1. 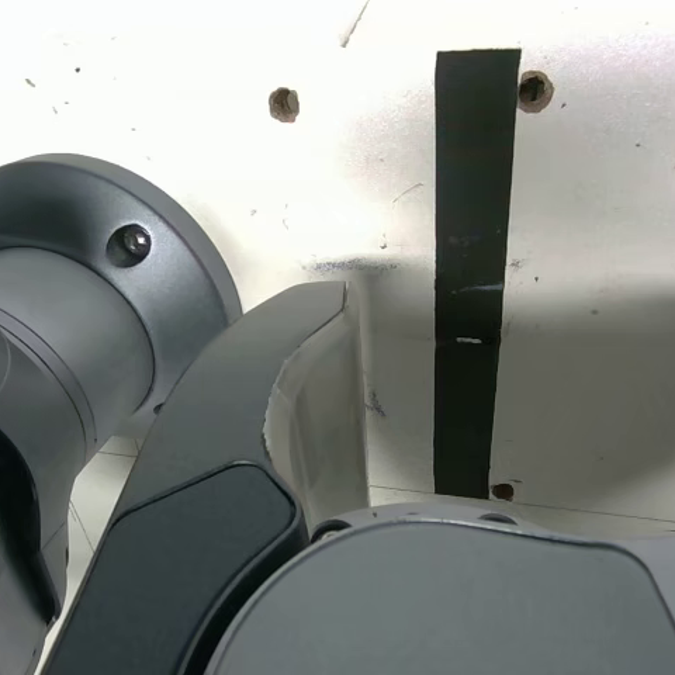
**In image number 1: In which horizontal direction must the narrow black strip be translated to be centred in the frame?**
left

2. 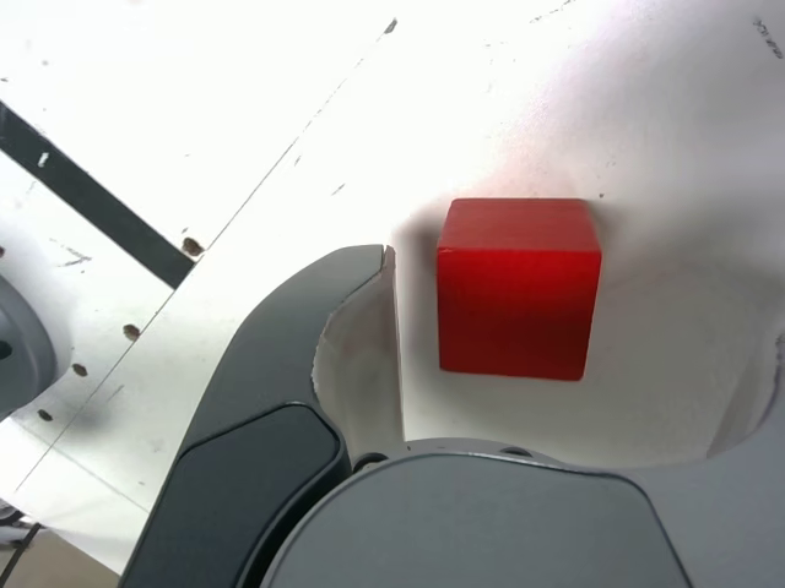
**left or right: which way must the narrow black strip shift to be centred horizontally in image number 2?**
right

